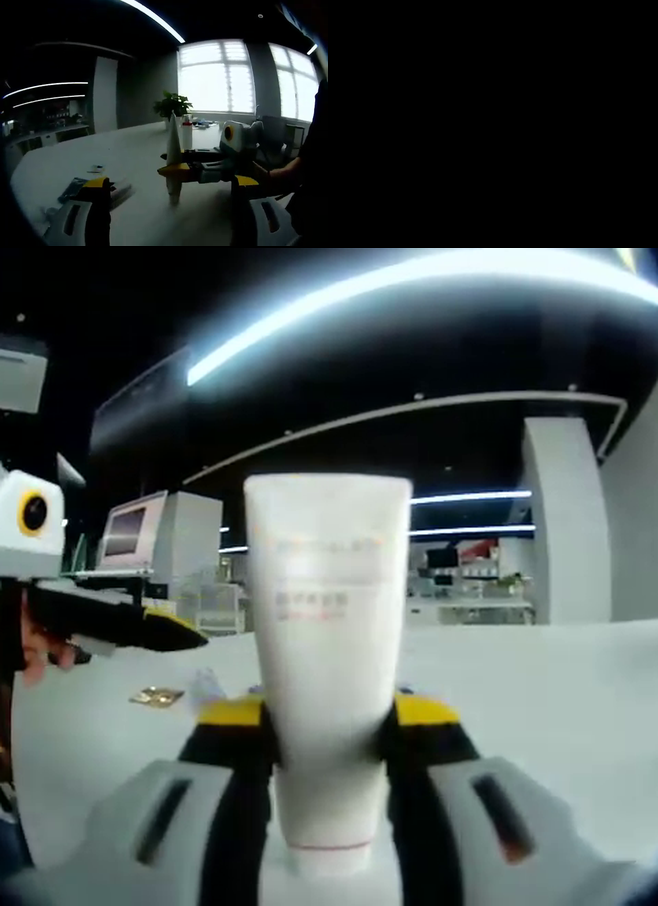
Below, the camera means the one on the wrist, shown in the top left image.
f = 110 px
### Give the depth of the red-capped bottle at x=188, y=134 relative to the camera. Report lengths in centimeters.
Somewhere near 48.3 centimeters.

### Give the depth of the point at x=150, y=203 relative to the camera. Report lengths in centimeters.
Somewhere near 19.5 centimeters.

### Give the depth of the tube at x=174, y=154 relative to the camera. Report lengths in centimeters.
Somewhere near 16.2 centimeters.

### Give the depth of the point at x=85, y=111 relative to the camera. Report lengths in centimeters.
Somewhere near 377.7 centimeters.

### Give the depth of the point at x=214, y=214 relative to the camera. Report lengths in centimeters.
Somewhere near 15.0 centimeters.

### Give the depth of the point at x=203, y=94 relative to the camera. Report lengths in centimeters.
Somewhere near 220.4 centimeters.

